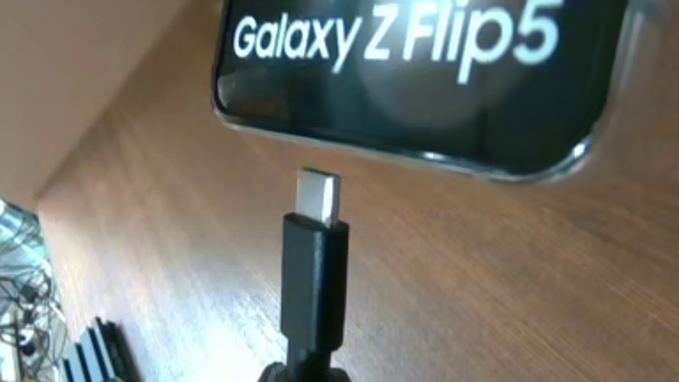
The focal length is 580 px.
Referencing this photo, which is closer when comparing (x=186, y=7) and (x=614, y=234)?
(x=614, y=234)

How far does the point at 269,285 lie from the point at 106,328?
0.20 m

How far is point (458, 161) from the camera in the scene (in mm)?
64

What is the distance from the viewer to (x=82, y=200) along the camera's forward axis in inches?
28.13

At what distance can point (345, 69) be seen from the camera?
0.08 metres

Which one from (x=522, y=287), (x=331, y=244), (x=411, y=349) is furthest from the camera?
(x=411, y=349)

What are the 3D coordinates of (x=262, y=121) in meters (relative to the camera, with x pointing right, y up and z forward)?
(-0.012, 0.011, 0.092)

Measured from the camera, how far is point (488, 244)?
1.170ft

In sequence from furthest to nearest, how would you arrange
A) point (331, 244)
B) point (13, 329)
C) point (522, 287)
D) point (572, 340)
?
point (13, 329)
point (522, 287)
point (572, 340)
point (331, 244)

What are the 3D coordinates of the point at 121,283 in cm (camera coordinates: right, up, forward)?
(-22.3, -9.5, 57.7)

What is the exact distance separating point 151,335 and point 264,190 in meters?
0.17

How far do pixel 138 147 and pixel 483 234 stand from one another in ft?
1.55

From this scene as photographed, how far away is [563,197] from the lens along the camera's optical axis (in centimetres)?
34.3

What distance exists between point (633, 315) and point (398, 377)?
136mm

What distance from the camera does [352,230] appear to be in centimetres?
42.7

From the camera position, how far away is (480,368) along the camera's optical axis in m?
0.32

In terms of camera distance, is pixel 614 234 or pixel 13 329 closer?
pixel 614 234

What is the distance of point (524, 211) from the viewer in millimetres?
353

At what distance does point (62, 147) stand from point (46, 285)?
1779 millimetres

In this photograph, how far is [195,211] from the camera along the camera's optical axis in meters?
0.56

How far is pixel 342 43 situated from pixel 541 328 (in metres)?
0.28

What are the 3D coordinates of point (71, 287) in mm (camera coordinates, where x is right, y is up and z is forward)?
(-303, -109, 635)

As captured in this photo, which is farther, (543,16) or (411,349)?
(411,349)
